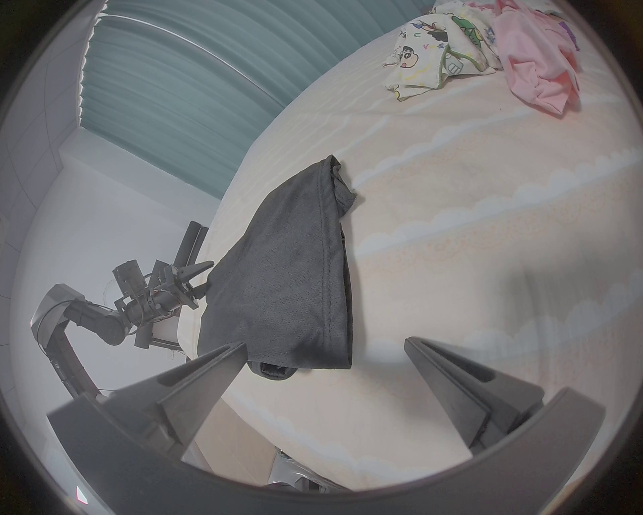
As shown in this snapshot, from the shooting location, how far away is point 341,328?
0.11 metres

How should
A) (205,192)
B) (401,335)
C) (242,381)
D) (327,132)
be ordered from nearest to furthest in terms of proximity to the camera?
(401,335)
(242,381)
(327,132)
(205,192)

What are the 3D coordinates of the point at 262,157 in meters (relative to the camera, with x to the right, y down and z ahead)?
(-0.219, -0.374, 0.574)

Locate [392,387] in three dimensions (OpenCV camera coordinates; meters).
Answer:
(0.040, 0.073, 0.080)

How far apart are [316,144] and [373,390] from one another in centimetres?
34.2

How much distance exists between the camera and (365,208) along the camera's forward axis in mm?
146

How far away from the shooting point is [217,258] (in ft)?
1.50

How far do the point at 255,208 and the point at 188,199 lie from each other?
2.32 m

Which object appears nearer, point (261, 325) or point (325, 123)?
point (261, 325)

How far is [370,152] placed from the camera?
0.551 feet

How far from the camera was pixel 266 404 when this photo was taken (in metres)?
0.13

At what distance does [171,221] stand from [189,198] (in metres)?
0.38

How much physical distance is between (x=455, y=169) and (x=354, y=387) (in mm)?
166

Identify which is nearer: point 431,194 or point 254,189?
point 431,194

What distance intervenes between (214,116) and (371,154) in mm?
1964

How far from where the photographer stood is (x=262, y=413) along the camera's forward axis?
0.13m

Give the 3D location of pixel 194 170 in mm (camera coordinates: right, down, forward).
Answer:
(-1643, -1126, 1792)

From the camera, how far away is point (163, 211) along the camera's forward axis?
1.69 m

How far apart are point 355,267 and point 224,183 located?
2585 mm

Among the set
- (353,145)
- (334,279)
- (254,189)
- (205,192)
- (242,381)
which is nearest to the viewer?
(334,279)

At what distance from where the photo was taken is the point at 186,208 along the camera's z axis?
1.87 m

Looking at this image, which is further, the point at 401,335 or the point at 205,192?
the point at 205,192

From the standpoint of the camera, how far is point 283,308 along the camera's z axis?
138mm
